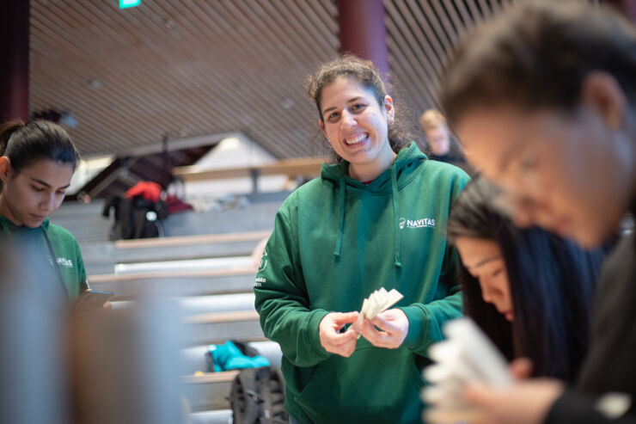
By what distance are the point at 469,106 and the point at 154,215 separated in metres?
5.64

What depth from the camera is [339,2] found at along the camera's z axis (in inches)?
263

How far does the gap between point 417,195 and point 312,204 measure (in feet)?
0.94

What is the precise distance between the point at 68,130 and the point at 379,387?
10082 millimetres

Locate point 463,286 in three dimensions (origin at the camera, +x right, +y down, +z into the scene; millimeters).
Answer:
(264, 136, 1243)

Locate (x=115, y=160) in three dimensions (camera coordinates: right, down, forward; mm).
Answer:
(-3697, -942, 12508)

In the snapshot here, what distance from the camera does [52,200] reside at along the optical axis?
2031 millimetres

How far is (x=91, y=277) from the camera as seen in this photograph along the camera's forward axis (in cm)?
476

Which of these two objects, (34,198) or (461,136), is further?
(34,198)

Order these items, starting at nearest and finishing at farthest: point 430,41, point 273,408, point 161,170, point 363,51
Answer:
point 273,408 < point 363,51 < point 430,41 < point 161,170

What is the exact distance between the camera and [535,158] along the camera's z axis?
70 centimetres

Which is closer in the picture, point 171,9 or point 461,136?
point 461,136

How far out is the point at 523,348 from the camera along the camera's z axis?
1.03 metres

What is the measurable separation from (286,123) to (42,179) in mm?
9853

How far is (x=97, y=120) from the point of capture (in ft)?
35.9

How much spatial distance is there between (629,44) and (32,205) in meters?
1.73

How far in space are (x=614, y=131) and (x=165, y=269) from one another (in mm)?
4742

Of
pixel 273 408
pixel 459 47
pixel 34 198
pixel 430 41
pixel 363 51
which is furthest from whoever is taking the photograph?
pixel 430 41

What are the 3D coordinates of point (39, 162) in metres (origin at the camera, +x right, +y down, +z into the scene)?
(-0.82, -0.15, 2.01)

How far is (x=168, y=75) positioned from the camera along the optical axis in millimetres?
9398

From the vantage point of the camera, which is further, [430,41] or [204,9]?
[430,41]

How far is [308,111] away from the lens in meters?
11.0

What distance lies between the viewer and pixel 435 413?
69 centimetres
